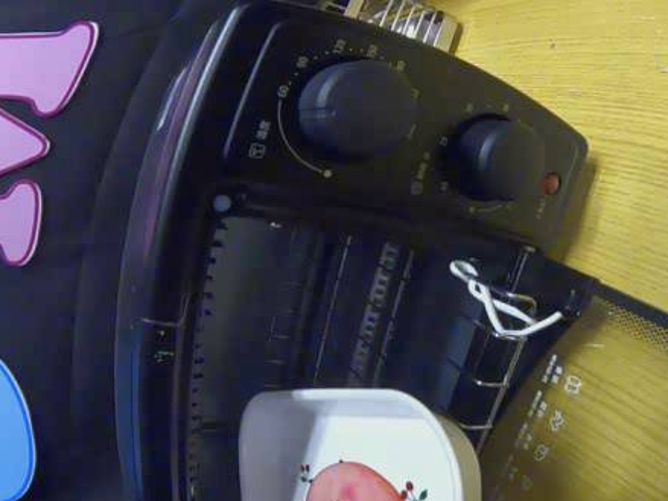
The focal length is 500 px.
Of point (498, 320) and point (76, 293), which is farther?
point (76, 293)

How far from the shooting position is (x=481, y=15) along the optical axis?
34.3 cm

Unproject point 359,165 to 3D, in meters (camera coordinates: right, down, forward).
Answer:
(0.008, -0.033, 0.169)

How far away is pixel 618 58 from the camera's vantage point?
0.234 meters

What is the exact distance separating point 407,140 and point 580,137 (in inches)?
3.90

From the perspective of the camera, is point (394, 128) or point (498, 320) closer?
point (394, 128)

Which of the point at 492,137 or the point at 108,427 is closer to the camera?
the point at 492,137

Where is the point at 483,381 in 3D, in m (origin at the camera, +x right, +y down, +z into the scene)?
(0.069, 0.070, 0.218)

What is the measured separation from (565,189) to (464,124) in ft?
0.234

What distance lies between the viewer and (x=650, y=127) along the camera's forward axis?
0.213 metres

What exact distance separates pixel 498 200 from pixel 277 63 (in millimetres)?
107

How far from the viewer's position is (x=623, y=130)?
22.7cm

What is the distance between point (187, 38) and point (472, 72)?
0.579 metres

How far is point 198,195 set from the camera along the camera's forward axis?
0.153 metres

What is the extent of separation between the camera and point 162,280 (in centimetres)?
15.6

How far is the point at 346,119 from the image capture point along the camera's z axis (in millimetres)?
153

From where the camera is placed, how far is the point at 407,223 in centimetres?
18.5

